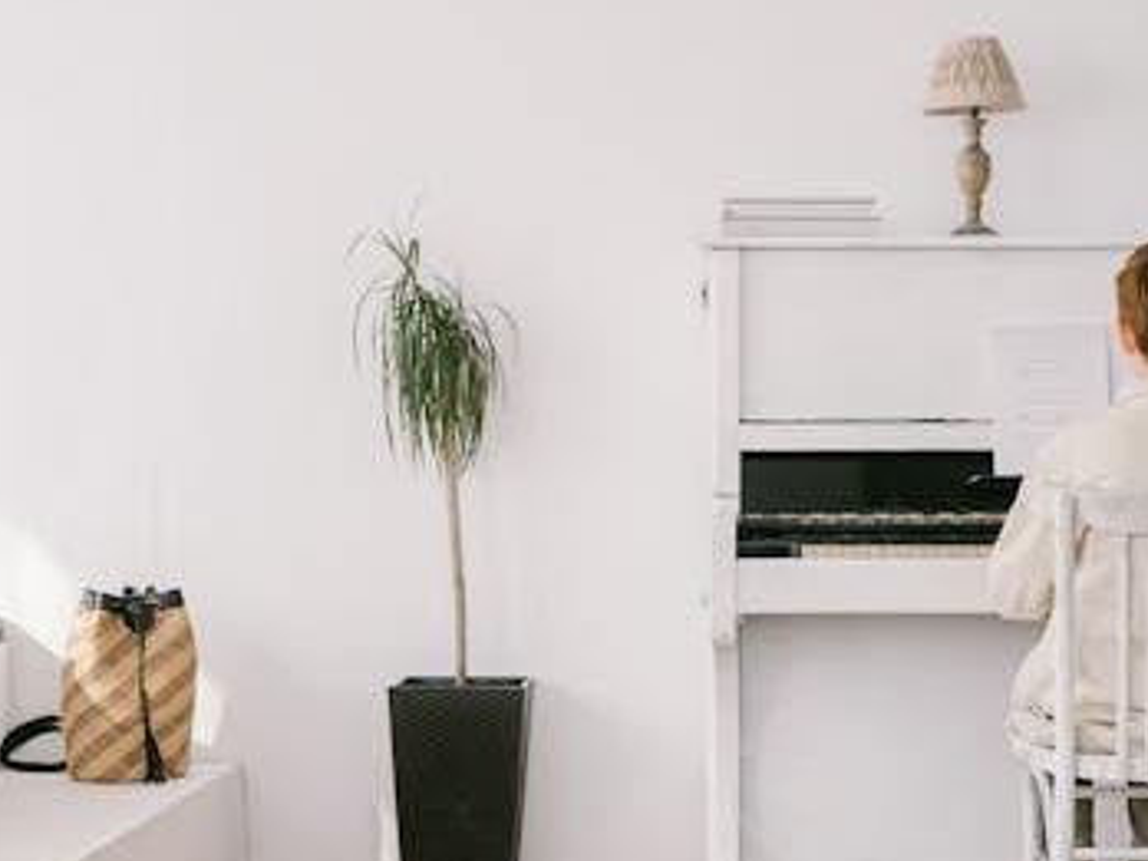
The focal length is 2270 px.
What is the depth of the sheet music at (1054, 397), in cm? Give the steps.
Edge pixels: (1020, 323), (1019, 476)
Actual size ≈ 27.8 cm
Size in the image = sqrt((1020 - 1019)^2 + (476 - 323)^2) = 153 px
Distance = focal length * actual size / size in the image = 2270 * 27.8 / 153 = 412.5 cm
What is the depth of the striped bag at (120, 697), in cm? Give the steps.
Edge pixels: (128, 588), (128, 784)
Actual size ≈ 38.4 cm
Size in the image = 784 - 588 = 196 px
Distance = focal length * actual size / size in the image = 2270 * 38.4 / 196 = 444.7 cm
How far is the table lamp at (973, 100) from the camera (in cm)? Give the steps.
Edge pixels: (945, 43), (992, 235)
Actual size ≈ 37.7 cm
Size in the image = sqrt((992 - 945)^2 + (235 - 43)^2) = 198 px
Distance = focal length * actual size / size in the image = 2270 * 37.7 / 198 = 432.2 cm
